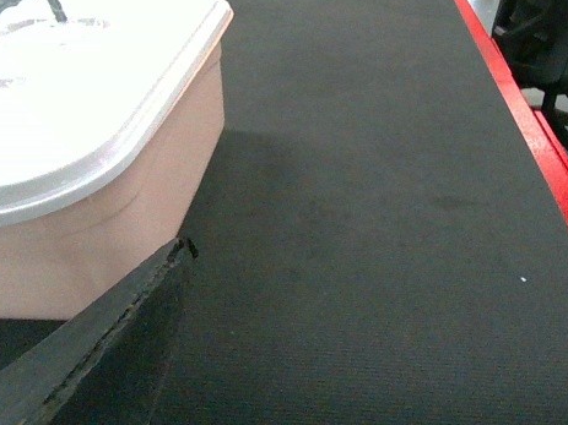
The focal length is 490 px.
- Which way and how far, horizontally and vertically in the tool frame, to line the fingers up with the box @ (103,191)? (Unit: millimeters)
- left: 145 millimeters, then down: 92 millimeters
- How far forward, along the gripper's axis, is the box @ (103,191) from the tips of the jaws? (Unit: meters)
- roughly 0.146 meters
